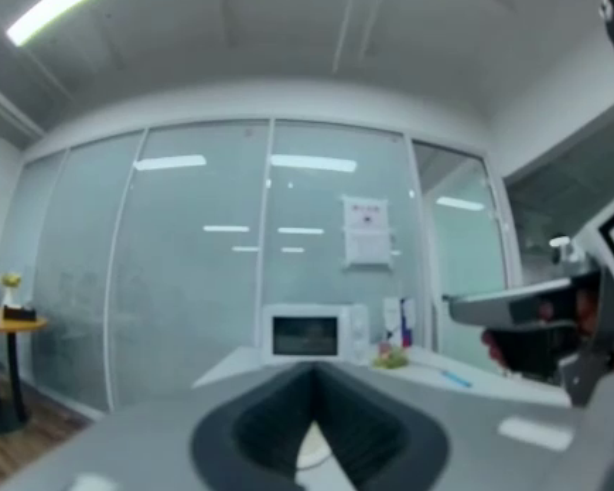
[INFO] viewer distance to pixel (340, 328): 0.78 m
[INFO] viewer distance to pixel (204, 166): 1.39 m
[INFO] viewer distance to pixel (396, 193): 1.45 m
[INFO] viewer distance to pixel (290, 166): 1.43 m
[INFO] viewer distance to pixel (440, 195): 1.85 m
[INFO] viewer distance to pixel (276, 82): 1.65 m
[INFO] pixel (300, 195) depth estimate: 1.38 m
